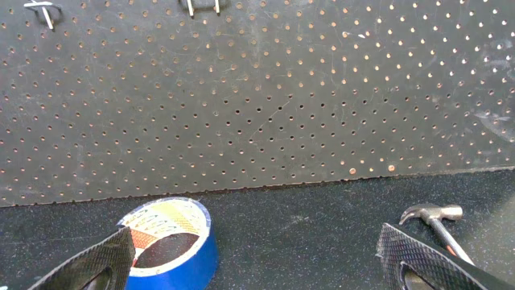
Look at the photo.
**Would the gripper be moving toward the hammer at x=434, y=219 if it shifted to the right?**
Yes.

**If the robot picked up the pegboard at x=282, y=105, which way would it have to carry it in the image to reach the hammer at x=434, y=219, down or up?**
Down.

**Would a rightward motion of the gripper carry it away from the pegboard at x=282, y=105?**
No.

**If the gripper moves 55 cm forward, will its fingertips undershoot the pegboard at x=282, y=105?**
No.

